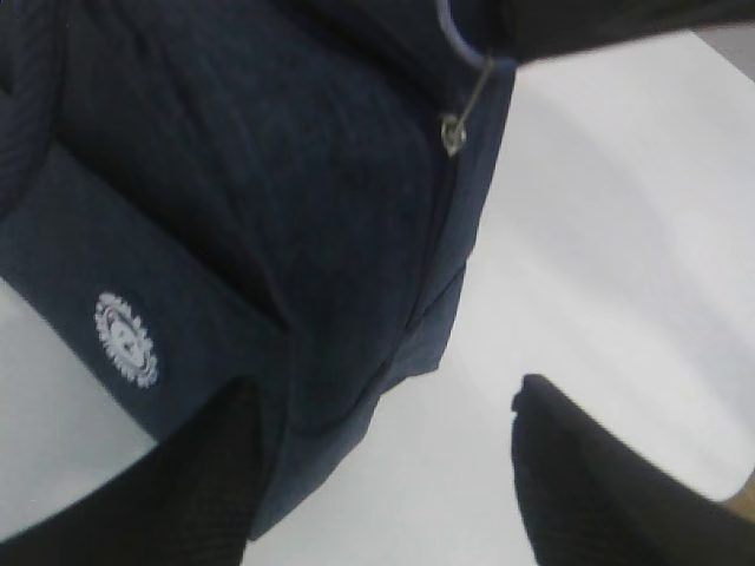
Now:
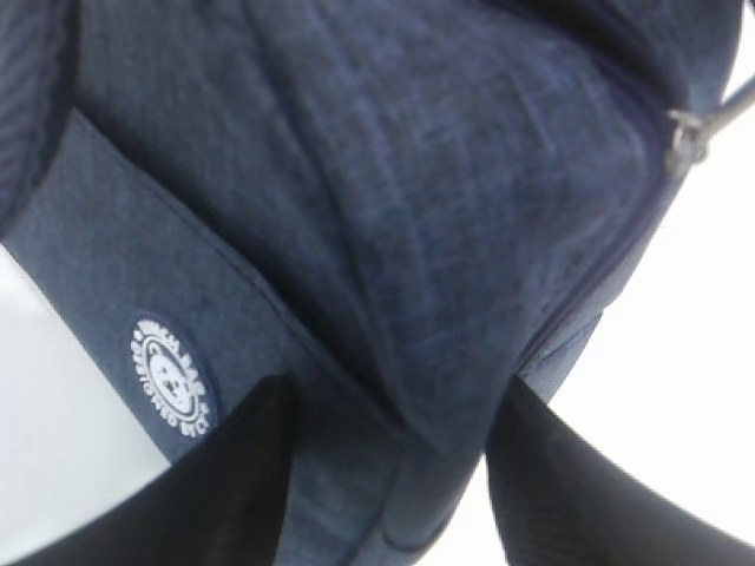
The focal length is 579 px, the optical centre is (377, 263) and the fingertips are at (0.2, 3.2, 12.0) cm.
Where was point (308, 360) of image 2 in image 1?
[221, 300]
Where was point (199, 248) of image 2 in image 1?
[137, 229]
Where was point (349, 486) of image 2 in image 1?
[266, 392]
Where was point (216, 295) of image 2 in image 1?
[153, 264]
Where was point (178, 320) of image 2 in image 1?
[129, 288]
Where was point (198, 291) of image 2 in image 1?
[141, 264]
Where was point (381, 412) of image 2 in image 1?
[277, 328]
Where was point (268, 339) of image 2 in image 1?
[192, 292]
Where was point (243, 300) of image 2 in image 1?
[172, 264]
